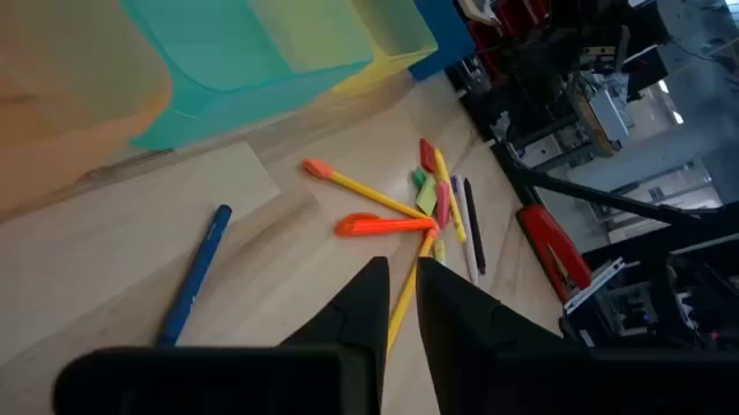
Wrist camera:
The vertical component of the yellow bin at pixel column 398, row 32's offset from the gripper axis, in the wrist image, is 0.106 metres up.
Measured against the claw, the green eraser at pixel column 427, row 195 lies right.
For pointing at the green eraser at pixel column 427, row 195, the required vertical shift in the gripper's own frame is down.
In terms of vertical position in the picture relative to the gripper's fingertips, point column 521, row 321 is further down.
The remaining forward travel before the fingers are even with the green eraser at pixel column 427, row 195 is 0.293 metres.
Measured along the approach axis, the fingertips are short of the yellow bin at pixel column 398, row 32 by 0.416 metres.
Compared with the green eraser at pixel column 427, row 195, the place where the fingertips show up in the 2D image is lower.
